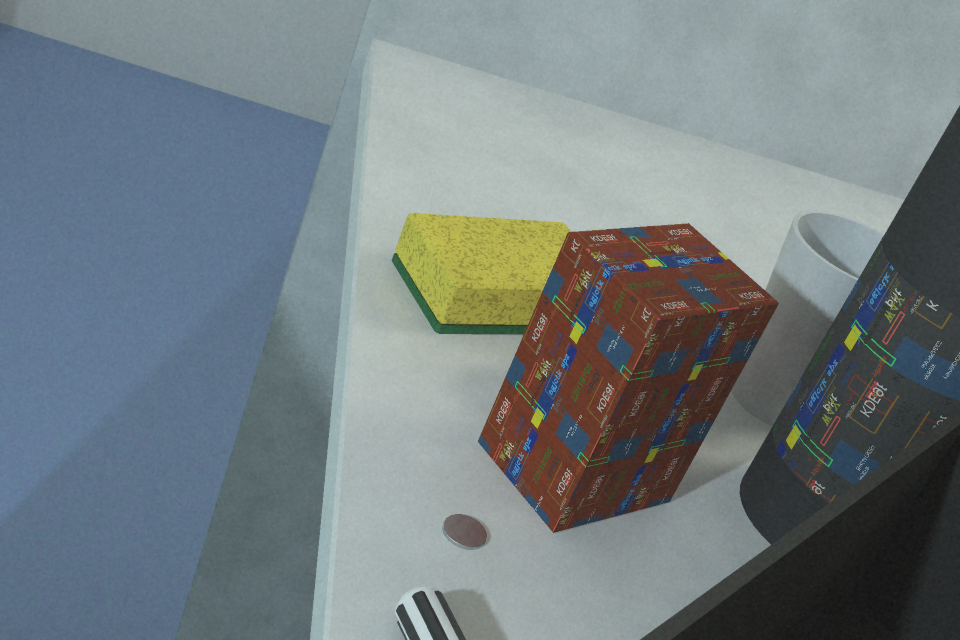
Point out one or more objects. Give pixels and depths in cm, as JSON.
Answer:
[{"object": "box", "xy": [622, 371], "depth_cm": 56.6}, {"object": "coin", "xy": [464, 531], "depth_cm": 59.0}]

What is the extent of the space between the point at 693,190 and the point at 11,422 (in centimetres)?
125.3

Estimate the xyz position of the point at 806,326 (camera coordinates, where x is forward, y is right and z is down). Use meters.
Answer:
(0.713, 0.176, 0.004)

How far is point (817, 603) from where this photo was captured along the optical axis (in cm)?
58.0

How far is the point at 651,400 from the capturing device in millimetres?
585

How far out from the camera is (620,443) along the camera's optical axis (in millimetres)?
594

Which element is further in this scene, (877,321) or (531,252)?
(531,252)

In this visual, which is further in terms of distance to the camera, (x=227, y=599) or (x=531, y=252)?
(x=227, y=599)

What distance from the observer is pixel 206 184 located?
2.607m

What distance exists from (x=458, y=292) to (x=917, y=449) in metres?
0.258

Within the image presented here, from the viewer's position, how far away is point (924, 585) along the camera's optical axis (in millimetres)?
615

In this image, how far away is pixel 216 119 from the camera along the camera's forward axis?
2.840 m

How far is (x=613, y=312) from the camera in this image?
0.567 metres

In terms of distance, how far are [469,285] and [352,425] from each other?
0.379 ft

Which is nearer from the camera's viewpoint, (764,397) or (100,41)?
(764,397)

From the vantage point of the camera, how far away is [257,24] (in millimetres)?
2869

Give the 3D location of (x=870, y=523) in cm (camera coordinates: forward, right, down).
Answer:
(55.3, 16.3, 8.5)

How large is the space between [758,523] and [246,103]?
8.028 feet
